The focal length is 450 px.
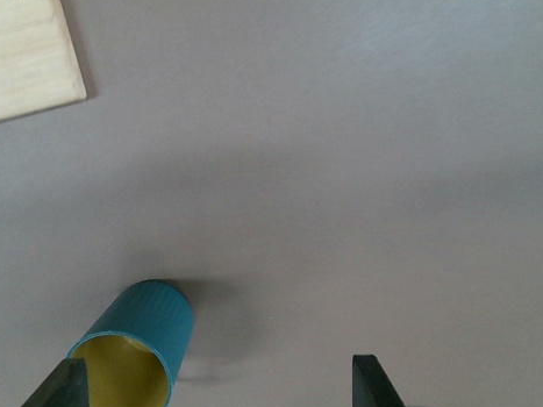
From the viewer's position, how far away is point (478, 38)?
34.6 cm

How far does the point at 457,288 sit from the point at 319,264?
0.12 m

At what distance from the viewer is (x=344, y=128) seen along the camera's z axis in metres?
0.36

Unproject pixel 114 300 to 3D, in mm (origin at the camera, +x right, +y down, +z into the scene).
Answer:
(-132, 81, 371)

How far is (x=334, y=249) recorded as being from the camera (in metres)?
0.39

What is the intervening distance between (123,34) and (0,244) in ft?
0.72

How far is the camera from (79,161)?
0.38 m

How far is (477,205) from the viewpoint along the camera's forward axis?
37.6 cm

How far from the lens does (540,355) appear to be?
0.41 m

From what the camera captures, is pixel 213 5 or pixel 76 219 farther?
pixel 76 219

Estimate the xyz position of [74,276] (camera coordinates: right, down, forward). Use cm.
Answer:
(-18.0, 6.6, 40.2)

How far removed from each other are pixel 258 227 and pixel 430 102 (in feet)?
0.56

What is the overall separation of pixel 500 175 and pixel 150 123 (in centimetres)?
28.8

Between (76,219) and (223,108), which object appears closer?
(223,108)

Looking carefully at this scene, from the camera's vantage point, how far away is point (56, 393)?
0.405 ft

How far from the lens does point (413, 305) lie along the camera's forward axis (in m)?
0.40

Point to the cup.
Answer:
[137,354]
